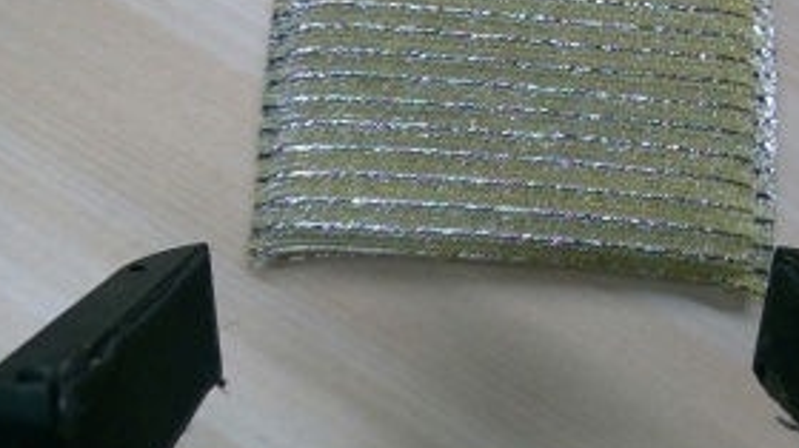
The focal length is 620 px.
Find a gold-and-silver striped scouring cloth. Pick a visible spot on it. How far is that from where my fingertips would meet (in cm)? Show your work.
Where the fingertips would meet: at (481, 281), depth ≈ 11.2 cm
Gold-and-silver striped scouring cloth: at (520, 84), depth ≈ 15.1 cm
Ahead = object depth - fingertip depth = 15.1 - 11.2 = 3.9 cm
Right of the fingertips ≈ 1.3 cm
Down from the fingertips ≈ -4.5 cm
Total distance = √(ahead² + right² + down²) = √(3.9² + 1.3² + (-4.5)²) = 6.1 cm
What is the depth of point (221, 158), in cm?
16.4
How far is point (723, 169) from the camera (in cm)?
14.9
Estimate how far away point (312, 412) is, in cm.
15.2
